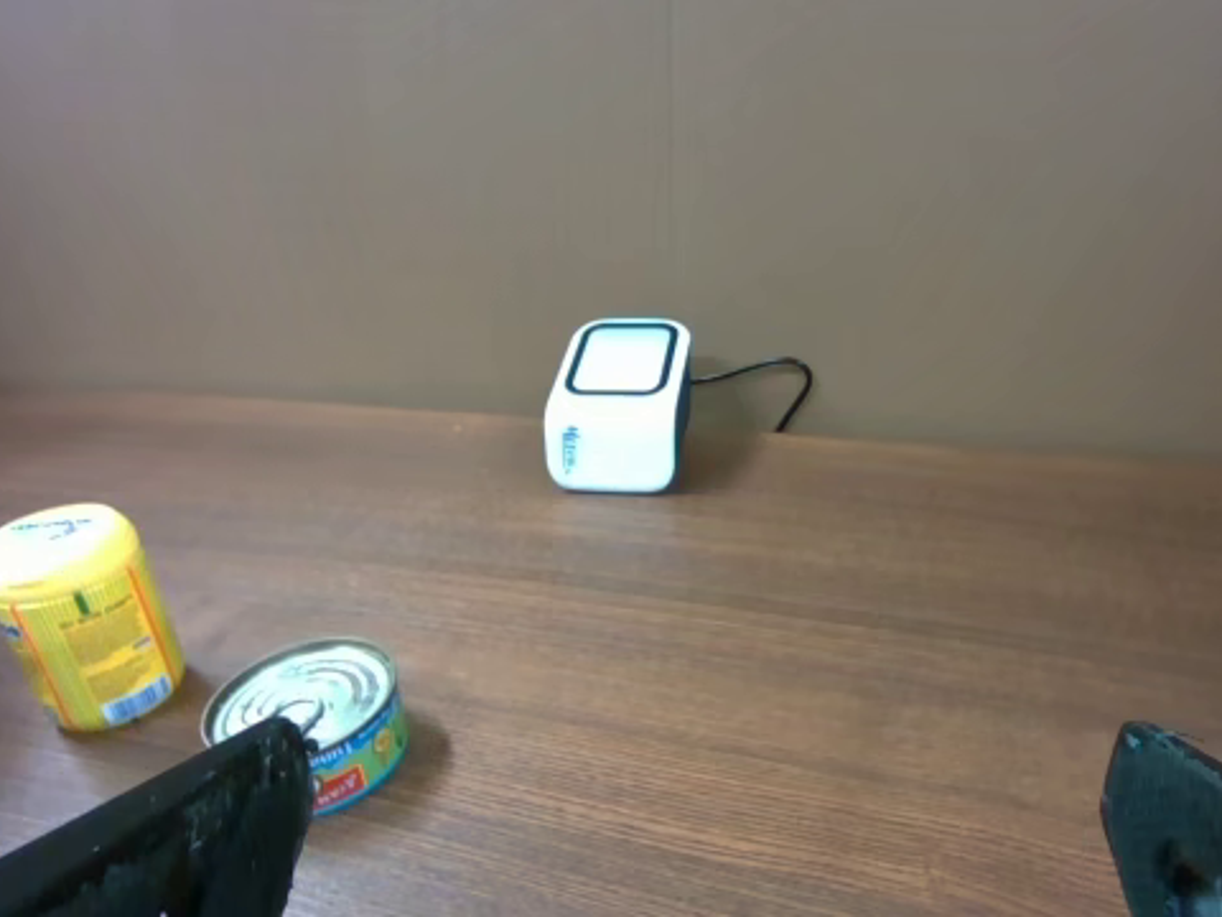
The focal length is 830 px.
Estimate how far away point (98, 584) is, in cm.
34.4
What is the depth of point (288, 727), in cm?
9.2
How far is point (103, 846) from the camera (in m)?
0.065
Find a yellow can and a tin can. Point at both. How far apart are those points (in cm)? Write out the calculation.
Yellow can: at (62, 564), depth ≈ 33.7 cm
Tin can: at (322, 686), depth ≈ 34.0 cm
Offset across the image ≈ 11.8 cm
Depth offset = 34.0 − 33.7 = 0.3 cm
Distance = √(offset across the image² + depth offset²) = √(11.8² + 0.3²) = 11.8 cm
